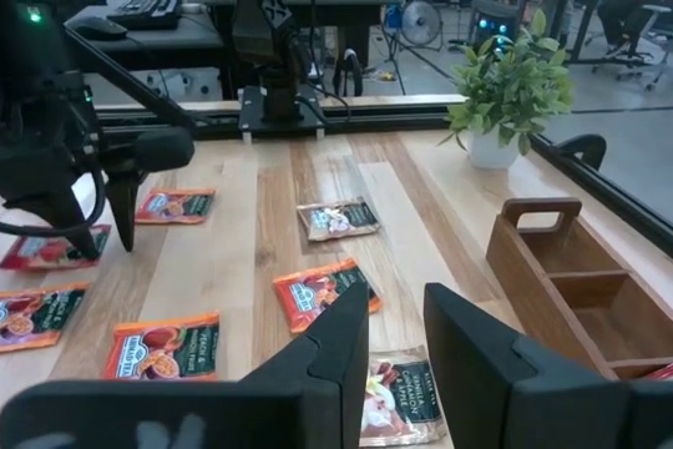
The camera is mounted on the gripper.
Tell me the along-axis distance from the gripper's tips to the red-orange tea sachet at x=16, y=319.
around 0.162 meters
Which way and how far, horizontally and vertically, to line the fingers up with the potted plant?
right by 0.164 meters / up by 0.049 meters
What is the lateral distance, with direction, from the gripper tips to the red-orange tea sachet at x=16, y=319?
left by 0.269 meters
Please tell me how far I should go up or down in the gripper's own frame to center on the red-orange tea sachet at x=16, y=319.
down by 0.117 meters
